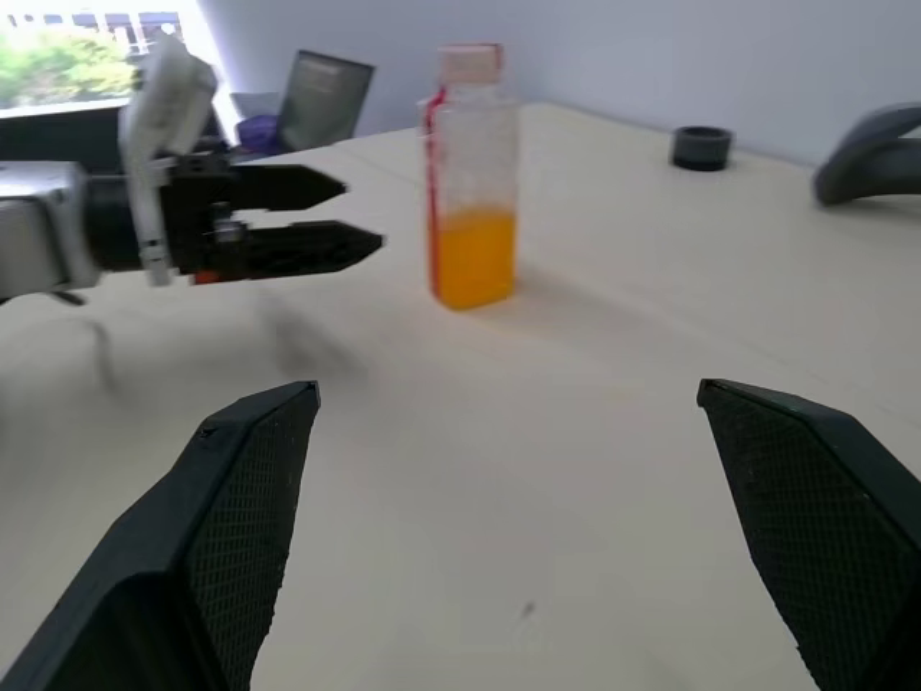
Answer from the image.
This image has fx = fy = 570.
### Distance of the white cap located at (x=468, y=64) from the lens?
Maybe 30.9 cm.

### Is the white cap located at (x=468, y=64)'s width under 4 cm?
Yes.

